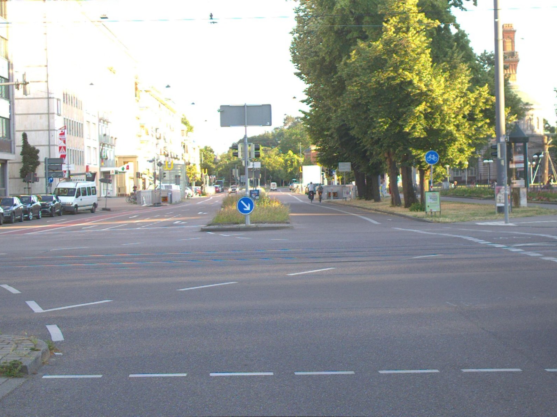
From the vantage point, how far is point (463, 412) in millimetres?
8357

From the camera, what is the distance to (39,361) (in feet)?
33.3

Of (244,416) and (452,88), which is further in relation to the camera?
(452,88)

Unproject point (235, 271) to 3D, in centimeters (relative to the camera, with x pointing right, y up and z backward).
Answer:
(-74, -109, -2061)

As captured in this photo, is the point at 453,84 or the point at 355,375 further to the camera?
the point at 453,84

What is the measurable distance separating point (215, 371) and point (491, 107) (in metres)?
52.2

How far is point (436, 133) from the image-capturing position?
58818mm

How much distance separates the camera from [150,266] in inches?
896

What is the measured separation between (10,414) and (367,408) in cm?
252

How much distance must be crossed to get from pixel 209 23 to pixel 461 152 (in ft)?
102

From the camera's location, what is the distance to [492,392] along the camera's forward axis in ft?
30.1

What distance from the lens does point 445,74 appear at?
60431 millimetres

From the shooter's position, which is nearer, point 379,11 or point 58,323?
point 58,323

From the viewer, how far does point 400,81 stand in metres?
60.2

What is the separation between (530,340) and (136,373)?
4.27 m

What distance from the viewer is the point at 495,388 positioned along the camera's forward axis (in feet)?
30.6

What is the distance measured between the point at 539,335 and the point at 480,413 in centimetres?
443

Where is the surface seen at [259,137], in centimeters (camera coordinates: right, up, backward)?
(-74, 275, -4627)

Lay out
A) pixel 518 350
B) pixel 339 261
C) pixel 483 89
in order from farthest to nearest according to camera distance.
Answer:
pixel 483 89 > pixel 339 261 > pixel 518 350

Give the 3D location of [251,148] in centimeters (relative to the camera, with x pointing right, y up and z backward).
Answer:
(-105, 232, -4621)

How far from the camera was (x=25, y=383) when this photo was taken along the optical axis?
9.59 m

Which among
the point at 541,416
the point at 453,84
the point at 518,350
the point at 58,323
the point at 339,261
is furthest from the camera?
the point at 453,84

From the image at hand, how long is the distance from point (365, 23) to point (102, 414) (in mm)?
64818
